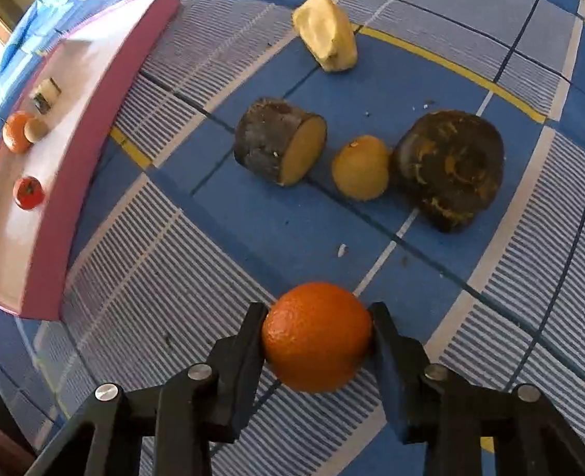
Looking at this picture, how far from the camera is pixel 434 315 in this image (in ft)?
0.383

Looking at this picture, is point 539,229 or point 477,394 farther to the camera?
point 539,229

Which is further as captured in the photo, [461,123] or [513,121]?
[513,121]

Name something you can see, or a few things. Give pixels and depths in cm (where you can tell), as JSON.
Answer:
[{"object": "small yellow fruit", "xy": [361, 167], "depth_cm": 12.3}, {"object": "tray", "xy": [80, 154], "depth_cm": 16.7}, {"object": "small red fruit", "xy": [29, 192]}, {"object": "dark round root", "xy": [451, 170], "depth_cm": 10.8}, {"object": "orange", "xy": [317, 337], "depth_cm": 9.2}]

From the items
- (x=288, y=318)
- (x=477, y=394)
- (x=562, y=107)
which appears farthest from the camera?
(x=562, y=107)

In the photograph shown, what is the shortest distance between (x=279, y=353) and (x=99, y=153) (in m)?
0.184

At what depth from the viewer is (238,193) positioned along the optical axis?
0.154 meters

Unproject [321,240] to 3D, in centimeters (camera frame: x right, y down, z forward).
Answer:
(1.2, 0.1, 13.8)

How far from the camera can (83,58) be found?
0.259 m

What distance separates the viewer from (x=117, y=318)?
0.483 ft

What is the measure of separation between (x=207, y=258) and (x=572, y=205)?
0.182 metres

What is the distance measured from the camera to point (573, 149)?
0.116 m

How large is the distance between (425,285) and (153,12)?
0.941 feet

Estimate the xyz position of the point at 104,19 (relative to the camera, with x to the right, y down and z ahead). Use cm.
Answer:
(-21.3, -23.4, 24.3)

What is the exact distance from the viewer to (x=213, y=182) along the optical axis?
6.30 inches

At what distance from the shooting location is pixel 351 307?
3.90 inches

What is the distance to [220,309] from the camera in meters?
0.138

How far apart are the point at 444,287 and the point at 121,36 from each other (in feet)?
1.159
